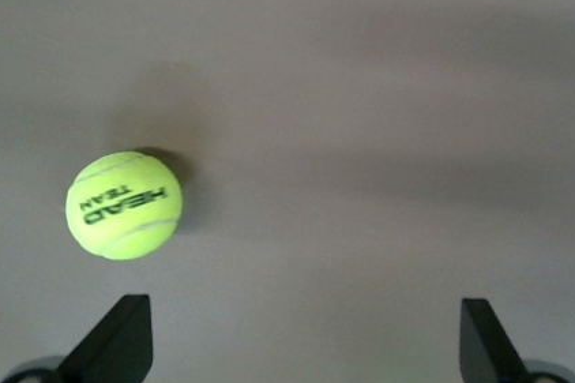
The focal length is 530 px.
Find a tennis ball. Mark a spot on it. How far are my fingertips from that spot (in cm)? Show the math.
Where the fingertips would meet: pixel (310, 310), depth ~ 16.4 cm
Tennis ball: pixel (126, 198), depth ~ 31.4 cm
Forward = object depth - fingertip depth = 31.4 - 16.4 = 15.0 cm
Right of the fingertips ~ -12.0 cm
Down from the fingertips ~ -1.2 cm
Distance = sqrt(forward**2 + right**2 + down**2) = sqrt(15.0**2 + (-12.0)**2 + (-1.2)**2) = 19.2 cm
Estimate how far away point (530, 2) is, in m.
0.306
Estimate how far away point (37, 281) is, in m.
0.408
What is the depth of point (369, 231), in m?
0.378
